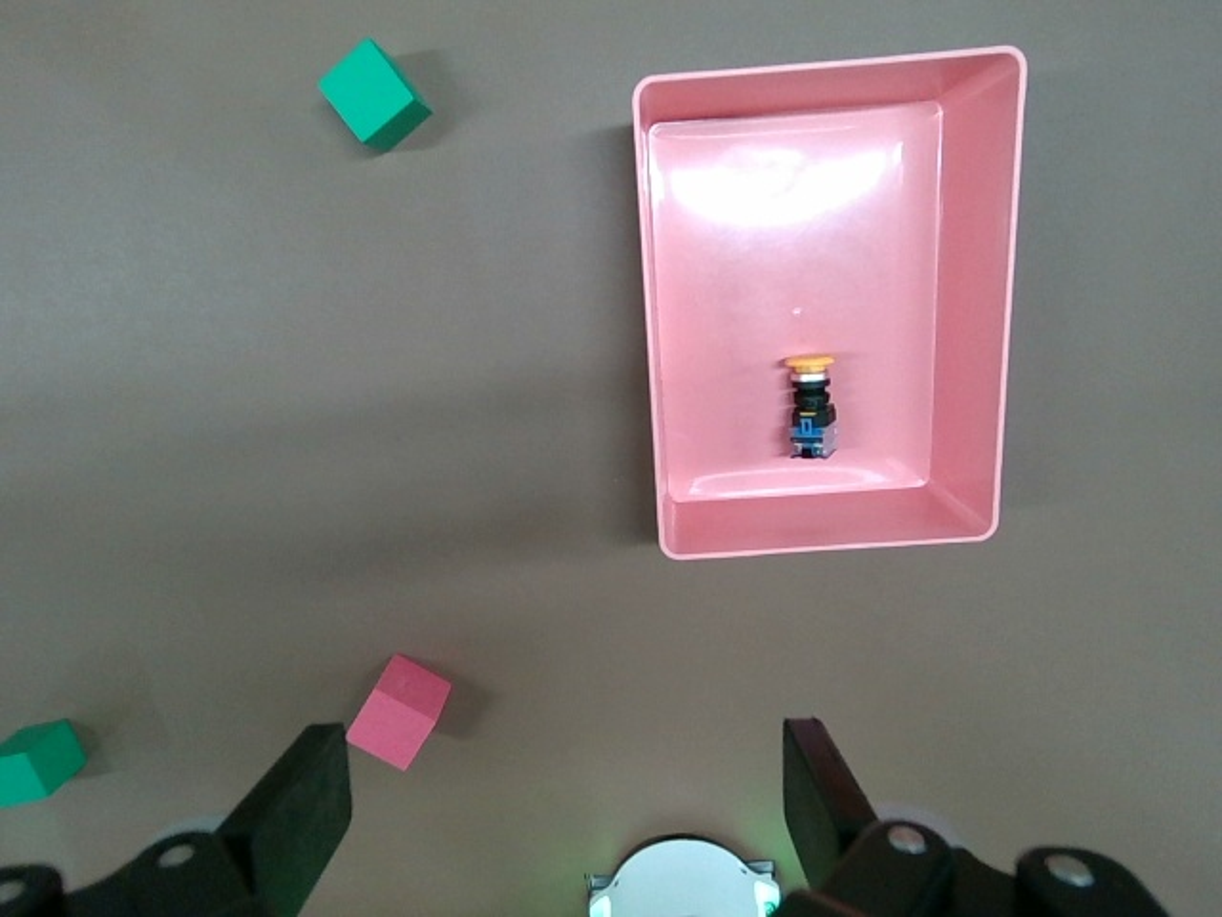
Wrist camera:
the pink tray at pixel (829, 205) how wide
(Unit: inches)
Around 10.1 inches, I'd say.
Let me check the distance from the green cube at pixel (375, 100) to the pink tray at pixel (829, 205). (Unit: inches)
My estimate is 13.4 inches.
